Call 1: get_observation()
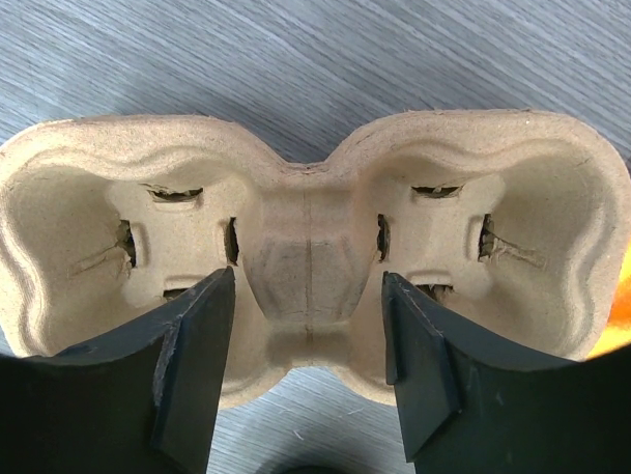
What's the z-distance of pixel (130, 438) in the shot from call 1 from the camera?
6.8 cm

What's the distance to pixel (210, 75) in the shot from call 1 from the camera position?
17.9 cm

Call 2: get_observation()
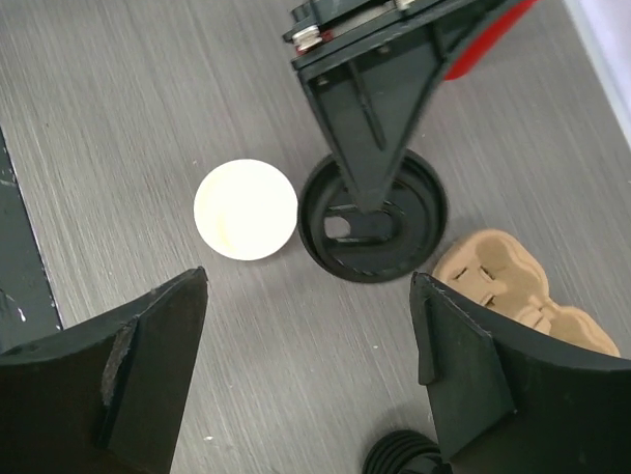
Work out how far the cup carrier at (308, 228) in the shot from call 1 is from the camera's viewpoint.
12.1 cm

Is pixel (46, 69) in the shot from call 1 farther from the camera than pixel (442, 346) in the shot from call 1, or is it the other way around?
Pixel (46, 69) in the shot from call 1

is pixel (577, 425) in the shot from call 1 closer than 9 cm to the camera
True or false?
True

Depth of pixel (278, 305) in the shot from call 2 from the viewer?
43.2 cm

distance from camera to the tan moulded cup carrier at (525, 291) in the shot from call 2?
42.3 cm

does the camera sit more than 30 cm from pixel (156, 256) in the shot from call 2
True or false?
True

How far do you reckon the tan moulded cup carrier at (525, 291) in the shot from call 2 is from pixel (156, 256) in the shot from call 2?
38.8 cm

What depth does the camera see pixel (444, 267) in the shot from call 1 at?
17.0 cm

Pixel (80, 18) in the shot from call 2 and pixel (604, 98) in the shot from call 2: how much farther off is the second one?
8.8 cm

